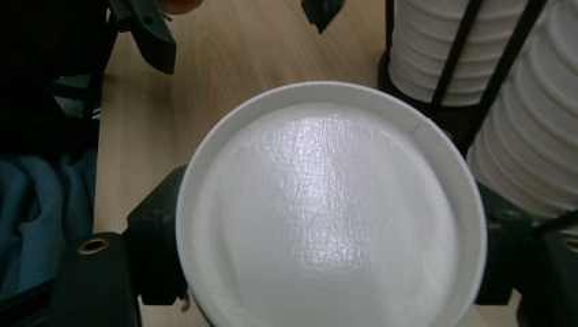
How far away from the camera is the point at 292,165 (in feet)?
0.24

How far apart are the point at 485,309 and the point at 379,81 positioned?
177 mm

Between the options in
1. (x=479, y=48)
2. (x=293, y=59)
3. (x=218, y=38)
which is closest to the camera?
(x=479, y=48)

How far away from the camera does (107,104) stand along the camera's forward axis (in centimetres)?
31.3

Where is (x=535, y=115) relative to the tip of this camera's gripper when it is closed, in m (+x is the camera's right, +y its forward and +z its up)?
(0.096, 0.013, 0.027)

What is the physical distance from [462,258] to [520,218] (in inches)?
0.65

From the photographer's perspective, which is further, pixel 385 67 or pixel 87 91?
pixel 87 91

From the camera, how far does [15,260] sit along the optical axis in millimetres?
221

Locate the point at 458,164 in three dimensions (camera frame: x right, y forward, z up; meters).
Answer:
(0.040, 0.069, 0.000)

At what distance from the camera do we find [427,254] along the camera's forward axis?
0.218ft

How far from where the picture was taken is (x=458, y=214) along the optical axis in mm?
69

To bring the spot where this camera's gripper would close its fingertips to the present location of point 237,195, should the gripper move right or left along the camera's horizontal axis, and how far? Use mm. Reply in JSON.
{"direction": "left", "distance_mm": 21}

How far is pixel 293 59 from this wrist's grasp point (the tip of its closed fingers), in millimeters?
213

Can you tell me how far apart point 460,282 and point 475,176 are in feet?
0.47

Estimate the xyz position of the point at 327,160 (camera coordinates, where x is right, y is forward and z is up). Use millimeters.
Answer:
(10, 75, 1)

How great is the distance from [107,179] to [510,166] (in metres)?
0.30

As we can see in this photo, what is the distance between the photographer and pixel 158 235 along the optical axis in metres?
0.07

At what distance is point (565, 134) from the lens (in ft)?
0.38

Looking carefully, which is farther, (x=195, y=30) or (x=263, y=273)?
(x=195, y=30)

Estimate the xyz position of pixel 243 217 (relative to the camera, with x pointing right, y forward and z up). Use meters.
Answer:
(-0.011, 0.070, -0.013)

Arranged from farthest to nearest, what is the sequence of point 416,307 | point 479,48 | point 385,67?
point 385,67 → point 479,48 → point 416,307

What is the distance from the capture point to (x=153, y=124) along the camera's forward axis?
0.28m

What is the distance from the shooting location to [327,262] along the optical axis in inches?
2.60

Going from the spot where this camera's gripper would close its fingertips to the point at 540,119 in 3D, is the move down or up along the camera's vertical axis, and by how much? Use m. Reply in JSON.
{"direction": "up", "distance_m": 0.025}

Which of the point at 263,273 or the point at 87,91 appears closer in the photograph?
the point at 263,273

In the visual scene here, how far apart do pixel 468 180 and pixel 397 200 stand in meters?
0.02

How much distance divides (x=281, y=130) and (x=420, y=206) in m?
0.04
